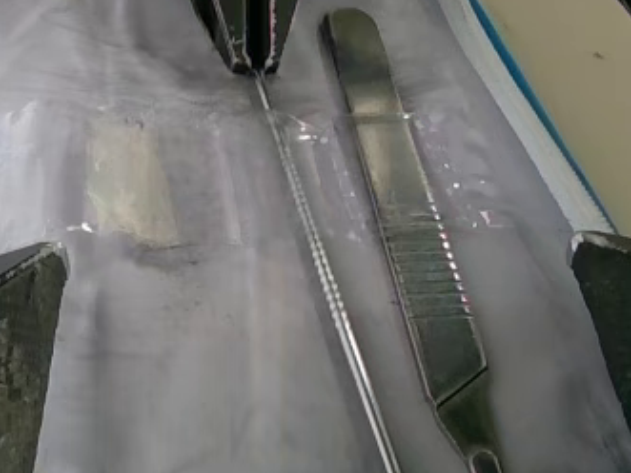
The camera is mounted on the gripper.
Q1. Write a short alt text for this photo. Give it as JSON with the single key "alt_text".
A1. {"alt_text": "A flat metal scalpel handle and a thin metal rod lying on a greyish surface, with dark gripper parts at the edges"}

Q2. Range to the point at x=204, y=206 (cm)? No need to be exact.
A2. ~12 centimeters

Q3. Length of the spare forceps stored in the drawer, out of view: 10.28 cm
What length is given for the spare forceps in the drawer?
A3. 10.28 cm

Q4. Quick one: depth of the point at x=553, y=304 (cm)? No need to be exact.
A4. ~11 centimeters

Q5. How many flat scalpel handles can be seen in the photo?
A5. There is one flat scalpel handle.

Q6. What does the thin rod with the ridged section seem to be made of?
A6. Shiny metal

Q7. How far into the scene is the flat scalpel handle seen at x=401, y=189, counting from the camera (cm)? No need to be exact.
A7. ~12 centimeters

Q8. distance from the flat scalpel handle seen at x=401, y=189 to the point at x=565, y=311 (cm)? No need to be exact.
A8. ~3 centimeters

